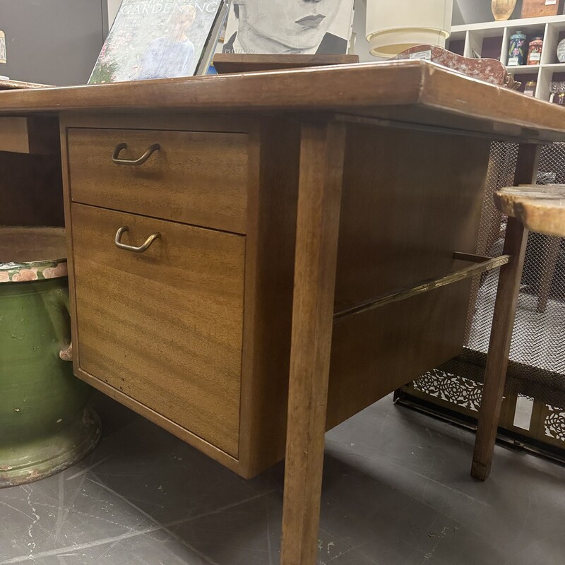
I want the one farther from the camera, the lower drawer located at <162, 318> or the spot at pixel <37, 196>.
The spot at pixel <37, 196>

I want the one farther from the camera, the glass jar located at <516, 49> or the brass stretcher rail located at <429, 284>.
The glass jar

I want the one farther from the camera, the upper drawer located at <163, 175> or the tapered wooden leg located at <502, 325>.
The tapered wooden leg

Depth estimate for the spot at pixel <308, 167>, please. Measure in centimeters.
110.1 centimeters

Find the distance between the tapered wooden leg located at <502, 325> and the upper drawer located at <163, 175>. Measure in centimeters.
84.4 centimeters

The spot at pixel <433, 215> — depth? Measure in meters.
1.531 meters

